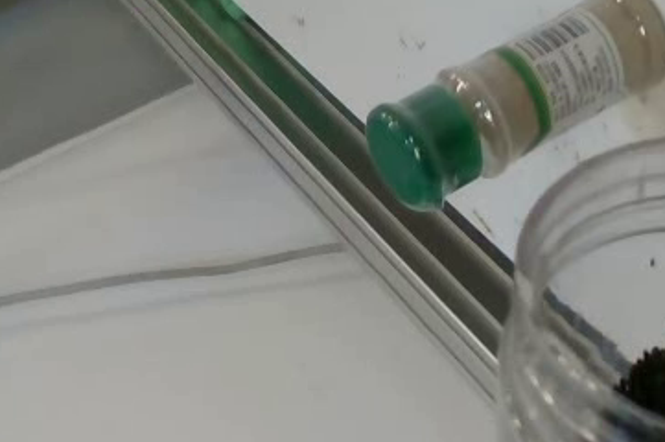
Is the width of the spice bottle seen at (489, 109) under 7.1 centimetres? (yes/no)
Yes.
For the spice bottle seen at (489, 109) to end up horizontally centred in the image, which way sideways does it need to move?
Left.
